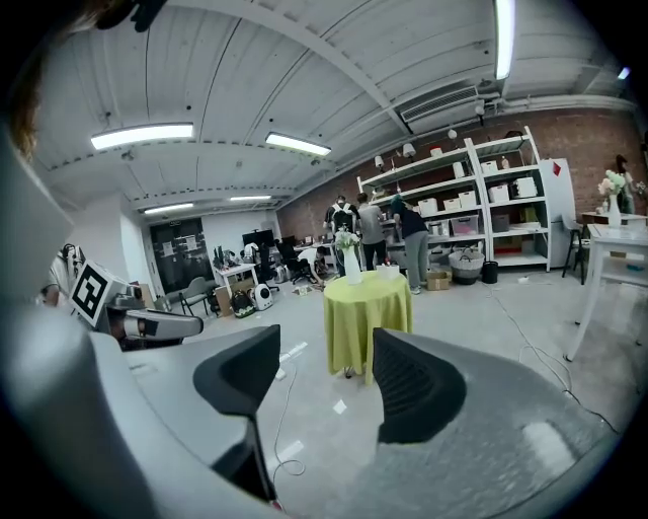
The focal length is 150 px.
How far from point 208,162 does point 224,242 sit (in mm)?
3053

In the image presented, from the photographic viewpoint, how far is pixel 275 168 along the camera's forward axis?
3.267 metres

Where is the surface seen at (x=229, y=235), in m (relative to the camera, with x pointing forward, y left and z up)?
(4.741, 3.262, 0.707)

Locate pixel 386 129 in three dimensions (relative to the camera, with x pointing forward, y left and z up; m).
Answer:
(2.310, -1.179, 2.425)

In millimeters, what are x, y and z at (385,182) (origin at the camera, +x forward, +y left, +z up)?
(2729, -1194, 1442)

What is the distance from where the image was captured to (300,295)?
2.676 metres

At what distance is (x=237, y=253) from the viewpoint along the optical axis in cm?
489.6

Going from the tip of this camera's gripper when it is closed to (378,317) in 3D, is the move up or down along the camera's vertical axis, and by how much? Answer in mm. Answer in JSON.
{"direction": "down", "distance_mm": 232}

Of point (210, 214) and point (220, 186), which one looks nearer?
point (220, 186)

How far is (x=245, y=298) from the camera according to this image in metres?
2.200

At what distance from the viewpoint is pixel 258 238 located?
5138 mm

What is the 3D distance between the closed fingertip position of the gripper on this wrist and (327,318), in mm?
777

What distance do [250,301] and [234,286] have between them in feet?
1.255

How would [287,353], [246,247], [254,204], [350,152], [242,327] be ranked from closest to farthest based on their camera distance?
[287,353] → [242,327] → [350,152] → [246,247] → [254,204]

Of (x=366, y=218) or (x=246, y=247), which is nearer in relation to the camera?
(x=366, y=218)

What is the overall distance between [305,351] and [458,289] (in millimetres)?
1915

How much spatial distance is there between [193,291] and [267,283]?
6.417ft

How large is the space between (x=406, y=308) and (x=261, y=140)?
2.999m

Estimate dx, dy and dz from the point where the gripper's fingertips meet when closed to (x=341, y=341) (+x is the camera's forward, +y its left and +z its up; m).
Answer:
(0.624, -0.096, -0.386)

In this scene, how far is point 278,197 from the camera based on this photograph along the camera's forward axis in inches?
197.98

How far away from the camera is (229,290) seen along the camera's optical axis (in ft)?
7.165

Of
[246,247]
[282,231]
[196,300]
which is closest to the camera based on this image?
[196,300]

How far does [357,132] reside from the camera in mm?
2382

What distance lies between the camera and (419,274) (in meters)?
1.860

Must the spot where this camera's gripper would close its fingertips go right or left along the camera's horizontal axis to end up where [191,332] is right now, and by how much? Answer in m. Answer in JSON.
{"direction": "left", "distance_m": 0.168}

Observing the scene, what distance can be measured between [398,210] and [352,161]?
7.132ft

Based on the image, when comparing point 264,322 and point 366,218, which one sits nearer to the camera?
point 264,322
